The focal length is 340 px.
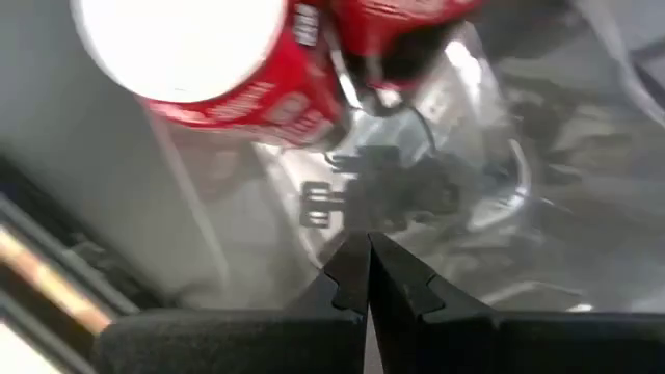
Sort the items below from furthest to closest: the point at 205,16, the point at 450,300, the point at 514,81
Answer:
the point at 514,81, the point at 205,16, the point at 450,300

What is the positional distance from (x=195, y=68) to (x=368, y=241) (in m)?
0.066

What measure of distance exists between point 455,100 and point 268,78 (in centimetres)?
14.6

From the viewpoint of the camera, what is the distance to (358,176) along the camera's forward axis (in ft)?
0.695

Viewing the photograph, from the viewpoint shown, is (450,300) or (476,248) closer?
(450,300)

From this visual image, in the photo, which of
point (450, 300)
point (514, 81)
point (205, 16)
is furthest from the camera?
point (514, 81)

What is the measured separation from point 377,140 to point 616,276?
17.4cm

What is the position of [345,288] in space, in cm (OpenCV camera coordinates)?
(0.2, 2.0, 6.8)

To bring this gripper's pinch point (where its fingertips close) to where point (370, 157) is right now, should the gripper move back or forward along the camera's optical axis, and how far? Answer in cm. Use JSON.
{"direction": "forward", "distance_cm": 10.1}

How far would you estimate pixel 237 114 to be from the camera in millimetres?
99

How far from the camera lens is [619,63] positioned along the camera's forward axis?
19.7 centimetres

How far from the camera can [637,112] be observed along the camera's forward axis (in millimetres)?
199

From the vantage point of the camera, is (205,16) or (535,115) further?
(535,115)

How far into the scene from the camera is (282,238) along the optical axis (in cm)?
21.8

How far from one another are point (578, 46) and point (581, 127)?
0.157 feet

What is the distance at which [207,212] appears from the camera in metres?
0.220

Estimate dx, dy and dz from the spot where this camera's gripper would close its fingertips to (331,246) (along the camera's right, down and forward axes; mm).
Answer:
(-12, 17, 107)

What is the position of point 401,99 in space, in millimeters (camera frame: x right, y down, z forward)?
(40, -56, 206)

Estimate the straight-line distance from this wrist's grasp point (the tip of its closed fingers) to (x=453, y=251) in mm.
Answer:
119

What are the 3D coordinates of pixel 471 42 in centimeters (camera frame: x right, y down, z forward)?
(8.1, -8.9, 20.1)

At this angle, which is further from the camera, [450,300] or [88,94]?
[88,94]

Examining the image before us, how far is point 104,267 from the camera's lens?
0.224 meters

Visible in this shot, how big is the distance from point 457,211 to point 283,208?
0.109 meters

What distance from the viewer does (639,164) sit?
7.91 inches

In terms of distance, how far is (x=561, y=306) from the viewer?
21.0 cm

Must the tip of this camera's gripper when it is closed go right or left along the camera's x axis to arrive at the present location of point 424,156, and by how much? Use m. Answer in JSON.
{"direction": "right", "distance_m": 0.045}

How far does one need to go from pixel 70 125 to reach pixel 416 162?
0.766ft
